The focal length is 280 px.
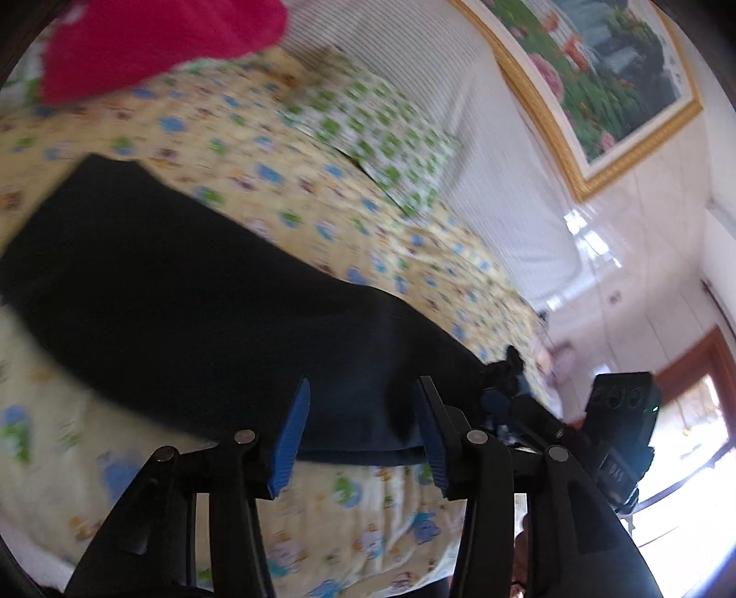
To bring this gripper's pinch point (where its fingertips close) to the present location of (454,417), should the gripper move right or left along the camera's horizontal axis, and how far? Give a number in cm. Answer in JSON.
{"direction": "right", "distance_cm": 3.1}

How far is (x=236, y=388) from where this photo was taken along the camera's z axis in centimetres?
13.1

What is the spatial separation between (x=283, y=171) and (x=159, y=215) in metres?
0.21

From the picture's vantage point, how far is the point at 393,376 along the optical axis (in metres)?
0.23

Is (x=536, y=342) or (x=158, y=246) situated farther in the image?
(x=536, y=342)

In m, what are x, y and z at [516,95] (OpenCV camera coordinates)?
(0.456, -0.634, 0.566)

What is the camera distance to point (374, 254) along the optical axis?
1.160 ft

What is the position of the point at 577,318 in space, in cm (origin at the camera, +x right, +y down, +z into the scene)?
(121.6, 4.8, 127.2)

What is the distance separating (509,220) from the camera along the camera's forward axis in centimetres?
69.6

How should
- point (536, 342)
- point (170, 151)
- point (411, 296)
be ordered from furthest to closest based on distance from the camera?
point (536, 342) → point (411, 296) → point (170, 151)

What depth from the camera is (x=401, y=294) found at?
38.4cm

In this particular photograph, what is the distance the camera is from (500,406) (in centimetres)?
20.1

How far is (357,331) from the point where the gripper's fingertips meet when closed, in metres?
0.08

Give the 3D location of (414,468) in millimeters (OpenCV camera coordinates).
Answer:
(47, 145, 228)

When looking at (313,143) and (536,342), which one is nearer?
(313,143)

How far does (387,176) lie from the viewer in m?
0.47

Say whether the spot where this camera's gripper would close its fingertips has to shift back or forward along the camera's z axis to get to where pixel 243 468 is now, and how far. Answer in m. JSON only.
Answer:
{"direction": "back", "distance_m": 0.067}

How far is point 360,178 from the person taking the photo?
0.45 m

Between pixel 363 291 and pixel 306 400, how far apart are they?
149 mm

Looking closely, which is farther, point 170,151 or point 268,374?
point 170,151

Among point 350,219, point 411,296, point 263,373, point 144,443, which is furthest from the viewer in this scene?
point 411,296

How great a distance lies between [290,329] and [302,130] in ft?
1.23

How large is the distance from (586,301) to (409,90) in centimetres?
139.2

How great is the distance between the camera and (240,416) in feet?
0.42

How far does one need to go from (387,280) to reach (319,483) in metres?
0.25

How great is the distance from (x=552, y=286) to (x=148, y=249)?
1.10 meters

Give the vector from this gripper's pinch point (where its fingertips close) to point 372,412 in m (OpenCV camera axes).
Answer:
(0.008, 0.041, 0.070)
